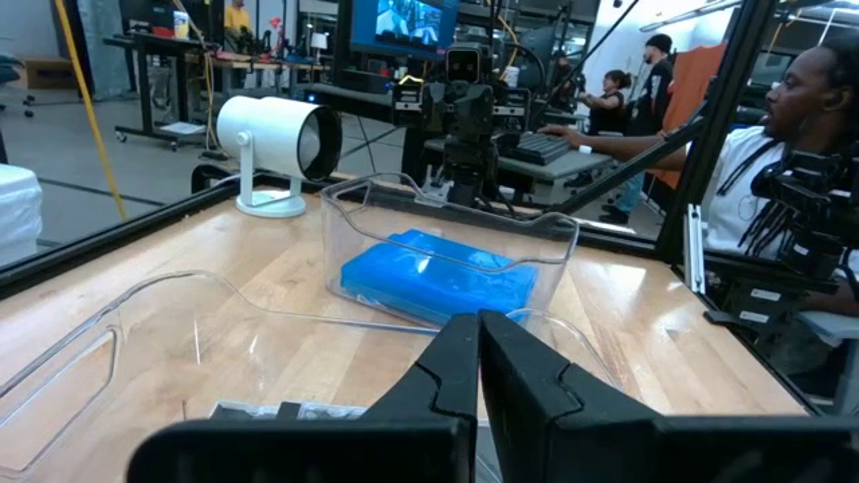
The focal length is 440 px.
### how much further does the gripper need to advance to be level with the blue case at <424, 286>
Still 31.1 cm.

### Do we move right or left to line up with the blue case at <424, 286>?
Left for the blue case at <424, 286>.

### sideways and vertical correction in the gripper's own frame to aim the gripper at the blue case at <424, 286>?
Move 2.0 cm left and 13.7 cm down.

